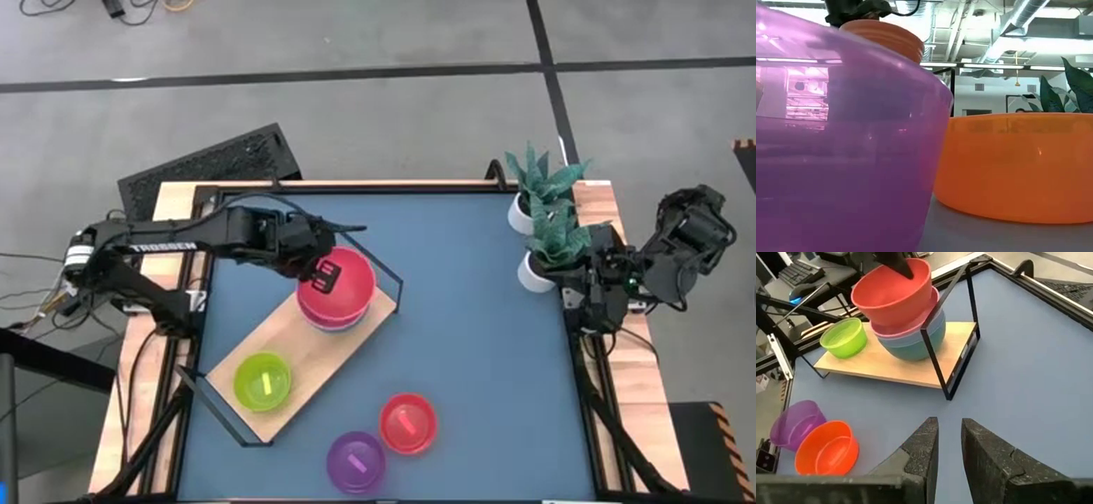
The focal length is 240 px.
(1) sideways offset the blue bowl located at <910, 347> vs gripper
No need to be exact.
Solution: 0.04 m left
(2) Suppose you drive the end effector forward by 0.2 m. Would you still come up short of the blue bowl located at <910, 347>?
Solution: yes
